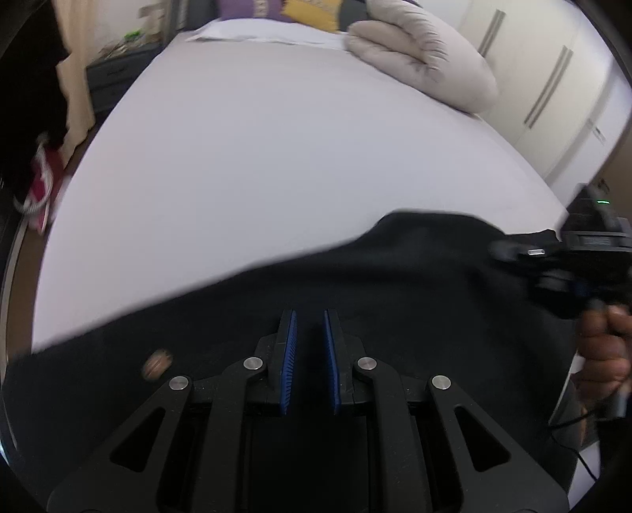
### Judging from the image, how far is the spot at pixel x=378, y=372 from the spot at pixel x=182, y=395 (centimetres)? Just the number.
6.6

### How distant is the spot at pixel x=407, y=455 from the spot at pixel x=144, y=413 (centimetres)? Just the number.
7.4

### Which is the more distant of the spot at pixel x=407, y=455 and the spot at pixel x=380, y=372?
spot at pixel x=380, y=372

